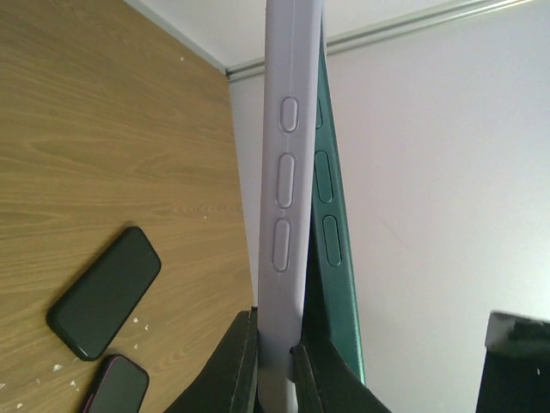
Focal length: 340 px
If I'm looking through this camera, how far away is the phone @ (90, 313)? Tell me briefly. It's roughly 0.346 m from the lens.
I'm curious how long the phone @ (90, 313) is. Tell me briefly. 0.149 m or so.
